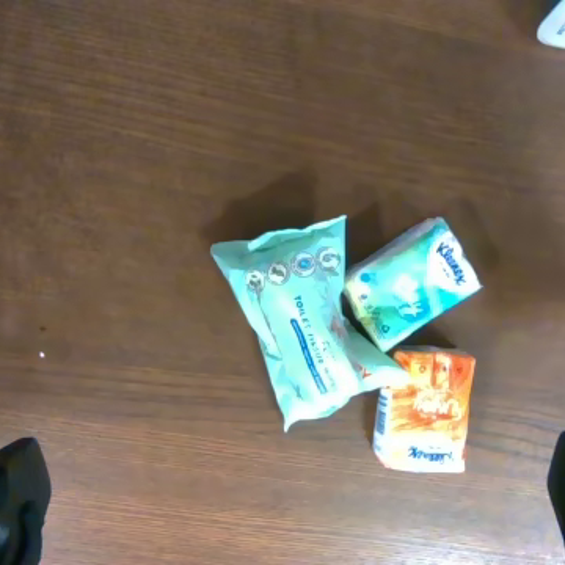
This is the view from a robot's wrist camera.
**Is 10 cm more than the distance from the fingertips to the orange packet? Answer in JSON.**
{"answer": false}

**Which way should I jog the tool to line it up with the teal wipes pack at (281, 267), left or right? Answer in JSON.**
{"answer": "left"}

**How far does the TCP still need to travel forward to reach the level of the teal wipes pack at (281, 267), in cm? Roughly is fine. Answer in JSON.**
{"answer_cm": 20}

